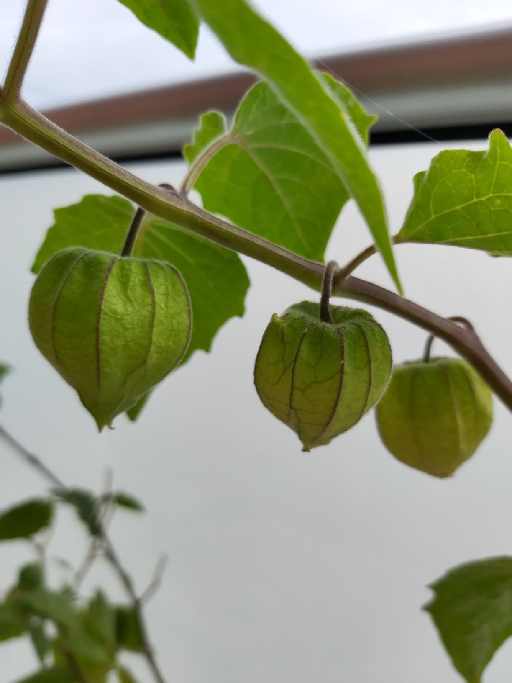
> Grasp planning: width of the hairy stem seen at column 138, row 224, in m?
0.002 metres
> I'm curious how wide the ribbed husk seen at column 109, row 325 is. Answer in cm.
2.9 centimetres
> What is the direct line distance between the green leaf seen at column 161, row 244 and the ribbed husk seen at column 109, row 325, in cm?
5.2 centimetres
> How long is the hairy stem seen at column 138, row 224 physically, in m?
0.016 metres
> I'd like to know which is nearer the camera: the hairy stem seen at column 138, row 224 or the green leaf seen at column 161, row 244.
the hairy stem
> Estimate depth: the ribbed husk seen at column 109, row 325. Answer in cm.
15.9 centimetres
